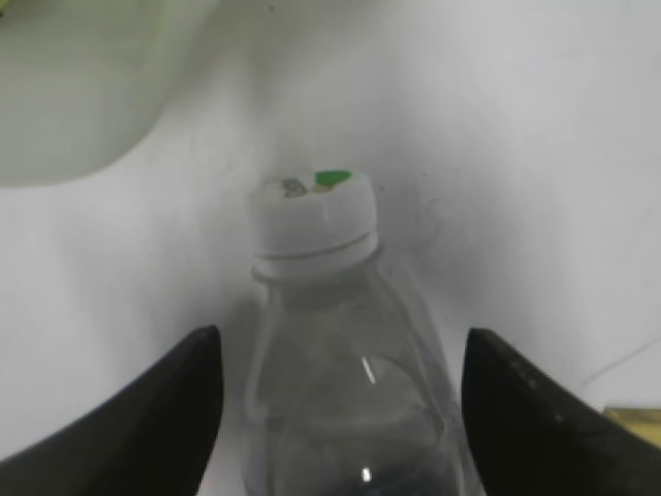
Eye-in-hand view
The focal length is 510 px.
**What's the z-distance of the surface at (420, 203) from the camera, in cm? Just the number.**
15.5

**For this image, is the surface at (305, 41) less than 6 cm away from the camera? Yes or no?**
no

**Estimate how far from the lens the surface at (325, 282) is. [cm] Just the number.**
15.1

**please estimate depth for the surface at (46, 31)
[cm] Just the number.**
13.1

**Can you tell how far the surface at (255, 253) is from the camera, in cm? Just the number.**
15.1

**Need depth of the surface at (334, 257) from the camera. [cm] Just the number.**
14.8

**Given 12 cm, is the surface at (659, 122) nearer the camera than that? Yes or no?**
no

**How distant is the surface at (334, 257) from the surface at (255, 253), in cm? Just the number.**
2.4

